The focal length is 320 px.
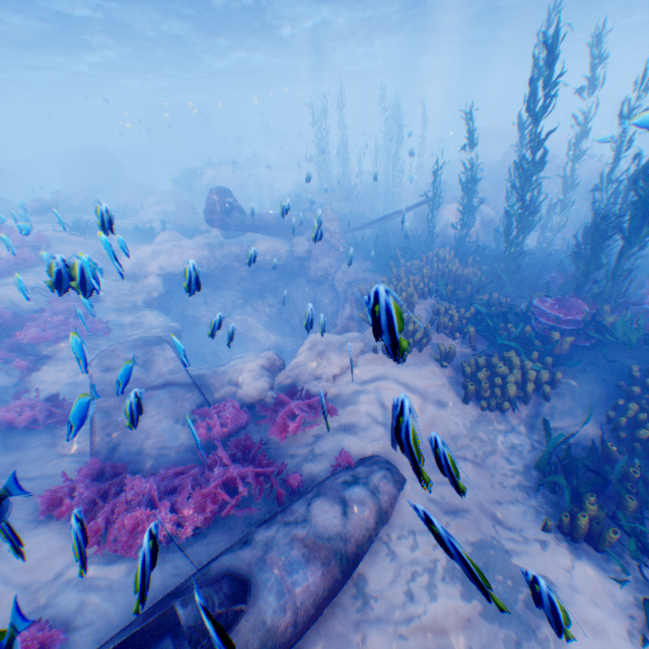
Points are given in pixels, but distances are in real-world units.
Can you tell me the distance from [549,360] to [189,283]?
23.2ft

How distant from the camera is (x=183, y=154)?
160 feet

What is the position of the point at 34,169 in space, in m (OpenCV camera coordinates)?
(-38.81, -20.73, 43.50)

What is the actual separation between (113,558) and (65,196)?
29014mm

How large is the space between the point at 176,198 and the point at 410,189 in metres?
20.3

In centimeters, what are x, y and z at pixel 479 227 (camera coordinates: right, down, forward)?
(734, -460, 1540)

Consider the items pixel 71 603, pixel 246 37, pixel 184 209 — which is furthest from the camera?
pixel 246 37

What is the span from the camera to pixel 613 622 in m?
3.92

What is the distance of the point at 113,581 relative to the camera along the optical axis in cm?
430

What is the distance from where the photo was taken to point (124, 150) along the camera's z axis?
4672cm

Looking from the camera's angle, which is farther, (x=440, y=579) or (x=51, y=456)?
(x=51, y=456)

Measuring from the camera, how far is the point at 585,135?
11242 millimetres

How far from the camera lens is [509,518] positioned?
199 inches

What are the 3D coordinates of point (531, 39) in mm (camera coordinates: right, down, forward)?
(21029, -28947, 32906)

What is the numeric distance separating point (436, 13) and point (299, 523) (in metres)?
33.6

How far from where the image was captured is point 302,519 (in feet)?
14.8

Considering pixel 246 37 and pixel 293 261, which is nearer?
pixel 293 261

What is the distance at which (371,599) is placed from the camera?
4.20 m

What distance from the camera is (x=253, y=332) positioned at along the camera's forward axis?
17078 mm

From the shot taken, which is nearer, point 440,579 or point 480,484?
point 440,579

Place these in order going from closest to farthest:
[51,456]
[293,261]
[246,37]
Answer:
[51,456] < [293,261] < [246,37]

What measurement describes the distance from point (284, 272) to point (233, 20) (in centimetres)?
2010

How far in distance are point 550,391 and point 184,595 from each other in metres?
6.91
